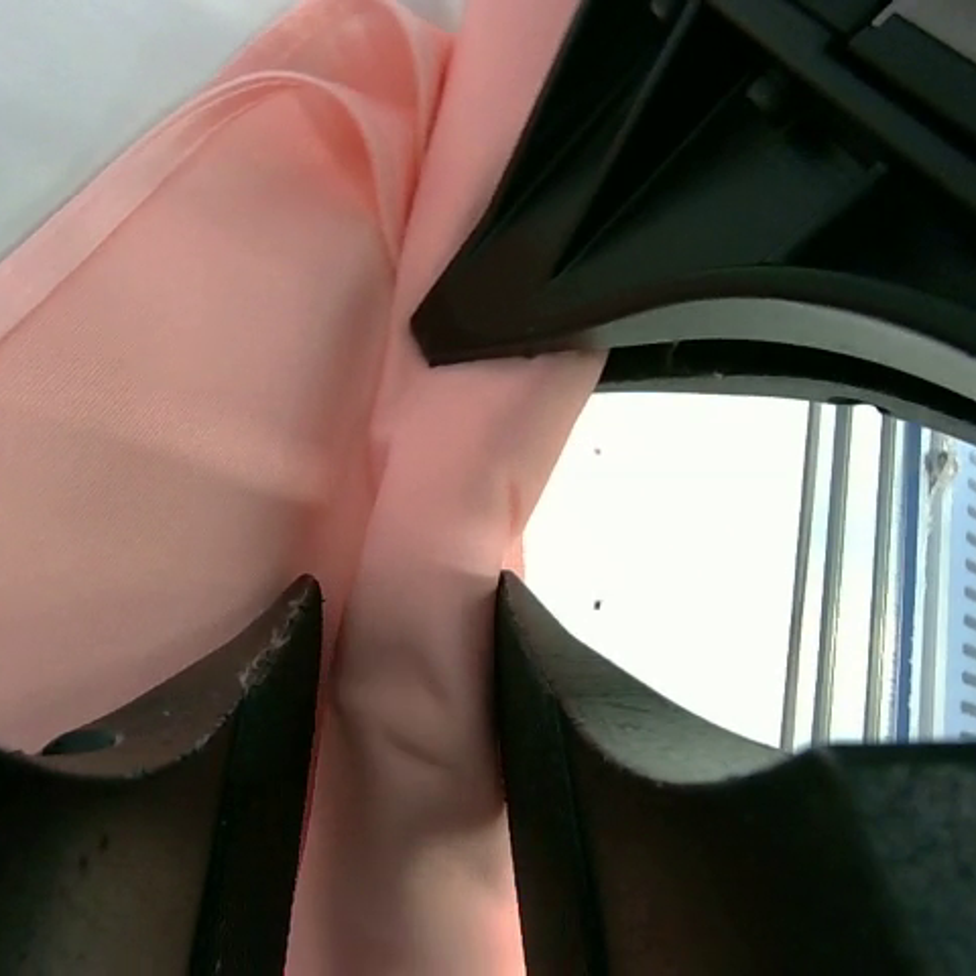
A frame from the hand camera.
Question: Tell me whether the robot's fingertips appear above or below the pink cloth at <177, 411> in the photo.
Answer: In the photo, the robot's fingertips are below the pink cloth at <177, 411>.

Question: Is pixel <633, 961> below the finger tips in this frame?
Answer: Yes.

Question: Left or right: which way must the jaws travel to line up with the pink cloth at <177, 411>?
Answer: Left, that's it.

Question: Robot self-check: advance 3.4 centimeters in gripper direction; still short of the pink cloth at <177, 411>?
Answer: No

